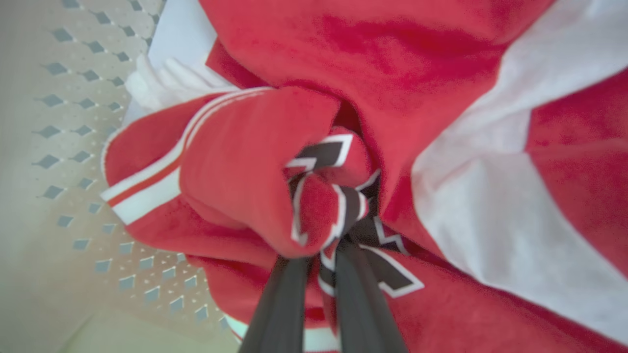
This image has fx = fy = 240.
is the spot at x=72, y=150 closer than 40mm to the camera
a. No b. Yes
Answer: a
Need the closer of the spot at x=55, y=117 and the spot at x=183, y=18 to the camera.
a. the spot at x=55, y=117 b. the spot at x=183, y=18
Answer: a
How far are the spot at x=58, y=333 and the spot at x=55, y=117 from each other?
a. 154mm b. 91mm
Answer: b
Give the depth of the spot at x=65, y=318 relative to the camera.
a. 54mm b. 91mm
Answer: b
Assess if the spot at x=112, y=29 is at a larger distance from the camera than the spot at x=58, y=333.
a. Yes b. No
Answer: a
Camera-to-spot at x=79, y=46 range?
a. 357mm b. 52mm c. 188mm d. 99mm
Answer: d
